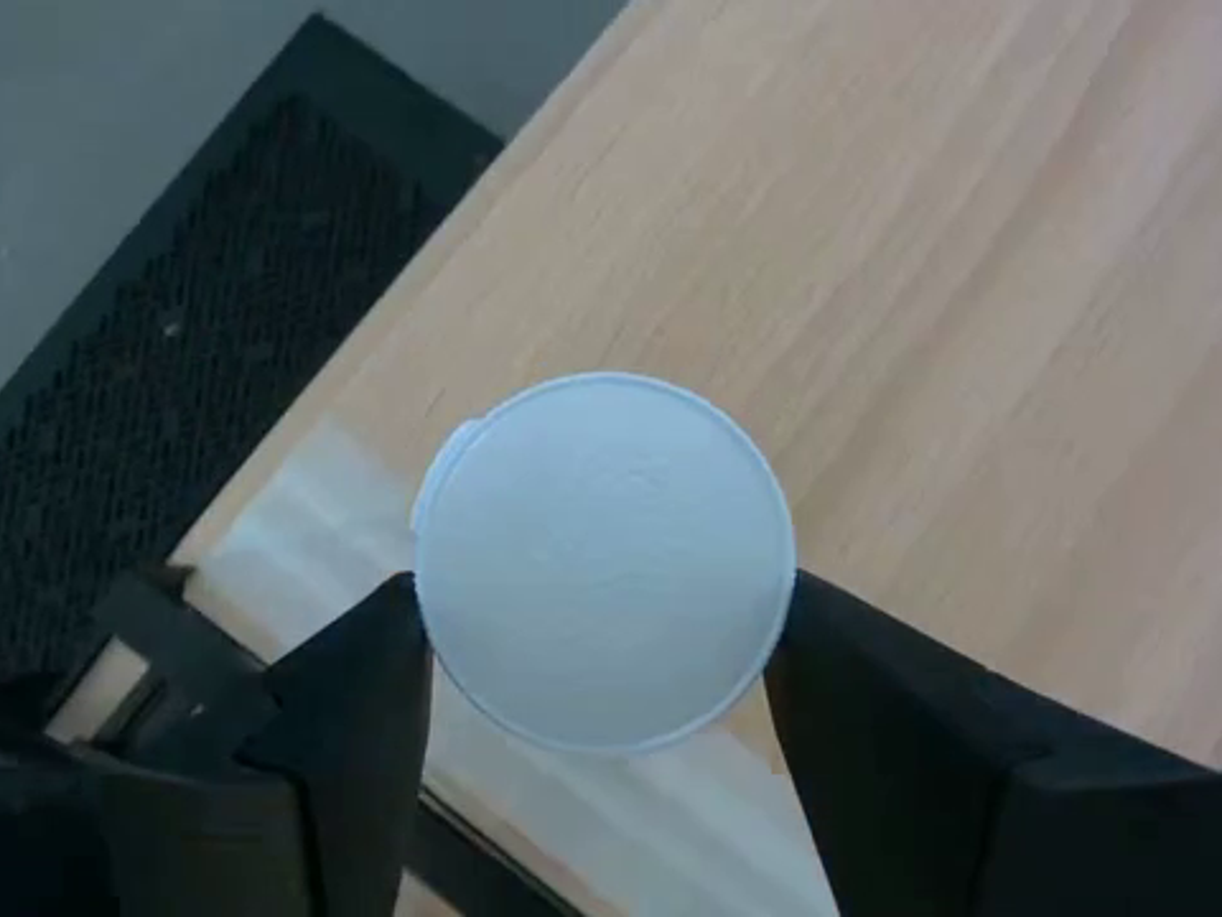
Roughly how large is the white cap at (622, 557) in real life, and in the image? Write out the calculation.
True size ~ 4.4 cm
Opposite edges: (425, 623), (785, 503)
Size in the image = sqrt((785 - 425)**2 + (623 - 503)**2) = 379 px
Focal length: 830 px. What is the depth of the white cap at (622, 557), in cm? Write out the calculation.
Depth = focal length * true size / size in the image = 830 * 4.4 / 379 = 9.6 cm
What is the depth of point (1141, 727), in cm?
17.2
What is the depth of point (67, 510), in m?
0.597
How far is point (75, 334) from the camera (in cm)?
61.4
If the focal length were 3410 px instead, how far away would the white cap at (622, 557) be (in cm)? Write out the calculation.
Depth = focal length * true size / size in the image = 3410 * 4.4 / 379 = 39.6 cm
